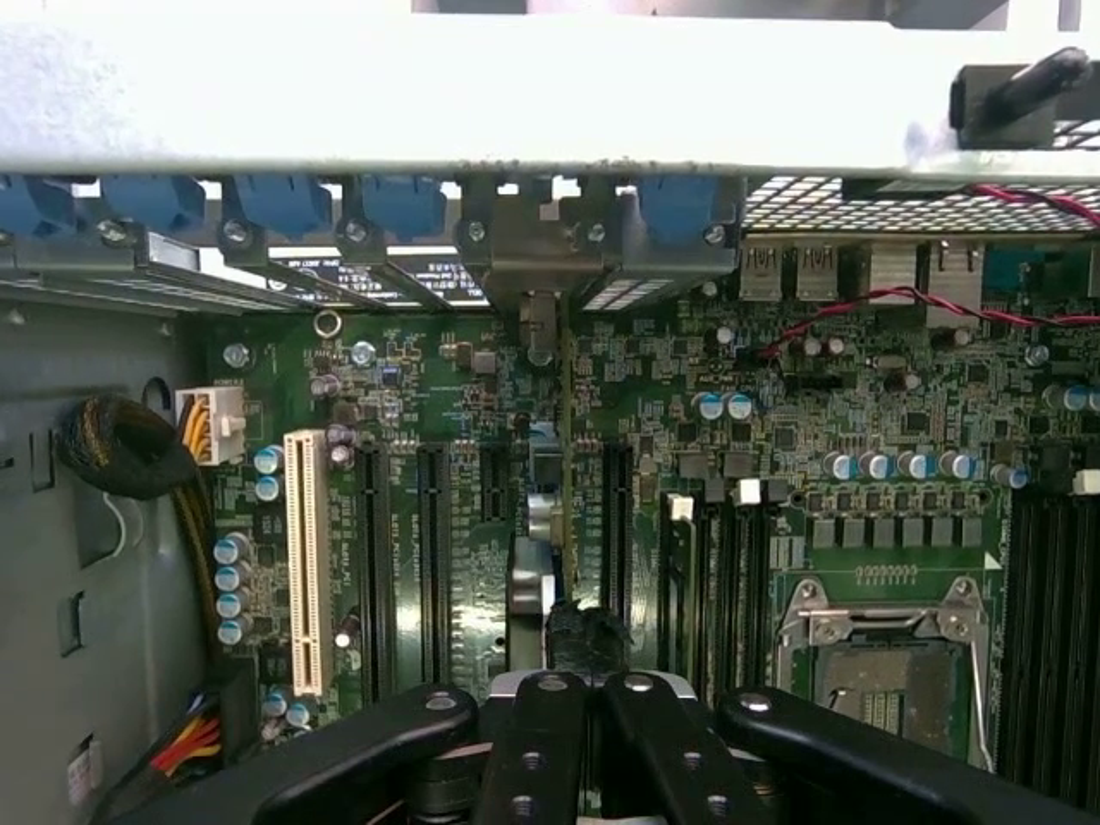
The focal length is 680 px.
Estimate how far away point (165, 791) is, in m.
0.18
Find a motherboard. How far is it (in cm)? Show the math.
Pixel: (784, 516)
Opposite edges: (215, 500), (1012, 533)
Size in pixels = sqrt((1012 - 215)**2 + (533 - 500)**2) = 798 px
Actual size ~ 27.5 cm
Distance = focal length * actual size / size in pixels = 680 * 27.5 / 798 = 23.4 cm
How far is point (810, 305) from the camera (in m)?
0.23
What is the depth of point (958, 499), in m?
0.23
